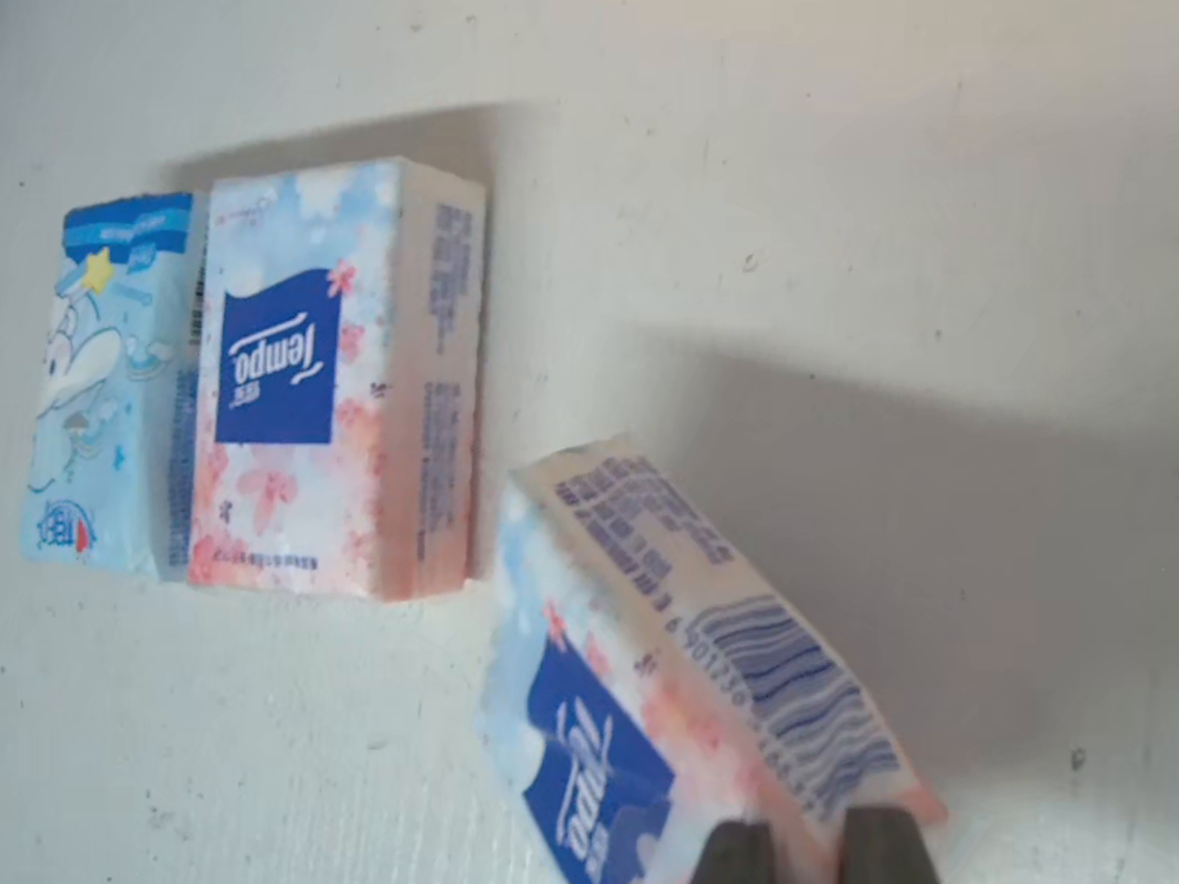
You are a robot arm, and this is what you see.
pale blue pack position in the image	(108, 386)
the white-pink pack at pixel (289, 386) z-depth	17 cm
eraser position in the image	Not found
